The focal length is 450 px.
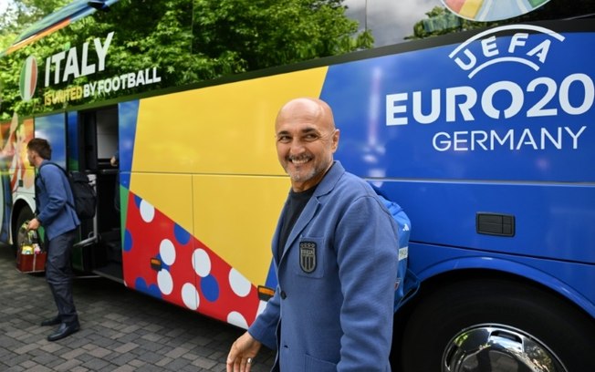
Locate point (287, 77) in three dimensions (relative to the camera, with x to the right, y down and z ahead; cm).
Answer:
(-7, -79, 324)

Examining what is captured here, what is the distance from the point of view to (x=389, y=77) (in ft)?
8.96

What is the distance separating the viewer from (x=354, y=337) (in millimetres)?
1313

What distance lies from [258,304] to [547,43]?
2616mm

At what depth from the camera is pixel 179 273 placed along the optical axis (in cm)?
429

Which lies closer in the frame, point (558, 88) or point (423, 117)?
point (558, 88)

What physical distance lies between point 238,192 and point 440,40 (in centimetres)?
194

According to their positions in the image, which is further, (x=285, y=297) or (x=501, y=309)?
(x=501, y=309)

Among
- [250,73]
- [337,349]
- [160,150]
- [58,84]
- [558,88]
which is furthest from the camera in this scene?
[58,84]

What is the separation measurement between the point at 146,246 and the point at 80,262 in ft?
5.39

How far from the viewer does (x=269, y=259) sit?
137 inches

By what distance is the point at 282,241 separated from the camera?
1706 millimetres

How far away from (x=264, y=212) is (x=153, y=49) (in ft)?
6.49

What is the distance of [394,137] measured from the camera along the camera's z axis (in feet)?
8.96

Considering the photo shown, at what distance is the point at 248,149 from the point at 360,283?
7.80ft

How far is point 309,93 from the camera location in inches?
123

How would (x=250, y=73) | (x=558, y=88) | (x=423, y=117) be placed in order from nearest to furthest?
(x=558, y=88)
(x=423, y=117)
(x=250, y=73)

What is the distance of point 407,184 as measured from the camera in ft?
8.89

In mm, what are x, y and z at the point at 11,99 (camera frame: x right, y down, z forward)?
(-4504, -1358, 7074)

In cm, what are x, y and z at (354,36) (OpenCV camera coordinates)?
(37, -97, 293)

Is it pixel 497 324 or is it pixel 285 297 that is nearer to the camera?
pixel 285 297

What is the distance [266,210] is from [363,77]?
1.27 metres

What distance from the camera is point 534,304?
2311 mm
